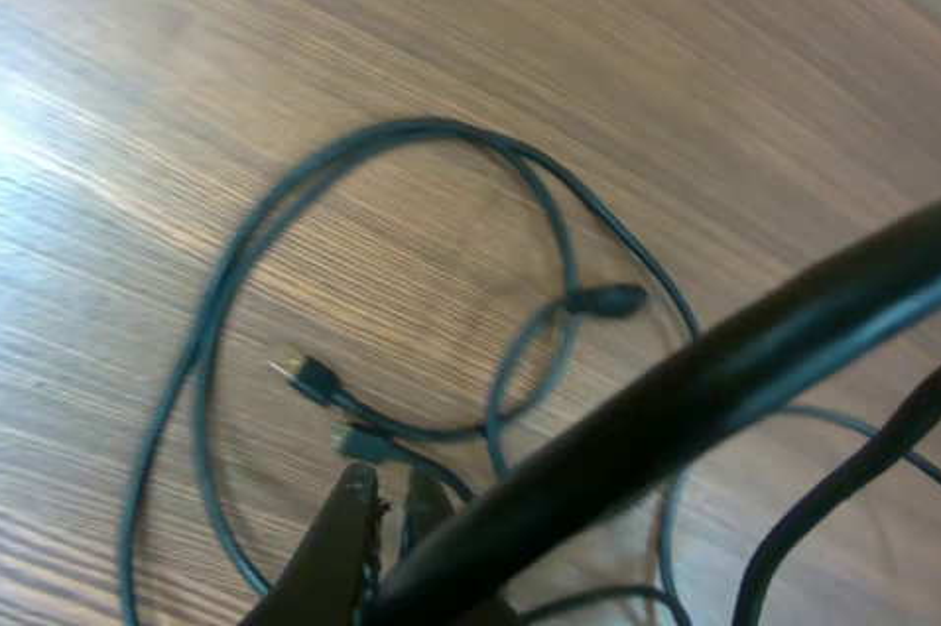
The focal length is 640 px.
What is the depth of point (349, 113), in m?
0.310
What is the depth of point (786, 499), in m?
0.353
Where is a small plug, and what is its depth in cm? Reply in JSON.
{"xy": [312, 378], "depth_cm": 27.9}
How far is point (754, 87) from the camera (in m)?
0.390
